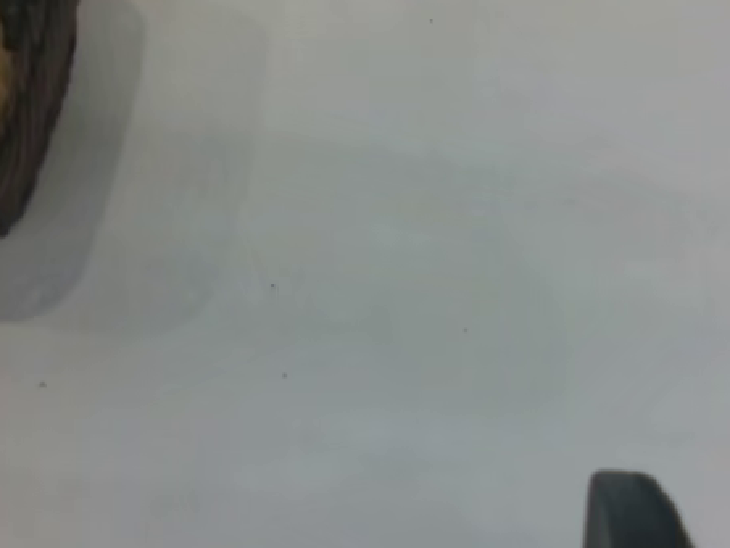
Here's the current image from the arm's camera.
Along the camera's viewing axis, the basket located at (x=39, y=97) is 15.9 inches out.
Along the camera's viewing axis, pixel (x=632, y=295) is 18.8 inches out.
Along the camera's viewing axis, pixel (x=682, y=203) is 19.9 inches out.
Along the camera's viewing axis, pixel (x=266, y=184) is 19.4 inches out.
Along the camera's viewing axis, pixel (x=569, y=15) is 21.9 inches out.
Along the camera's viewing axis, pixel (x=316, y=178) is 19.6 inches out.
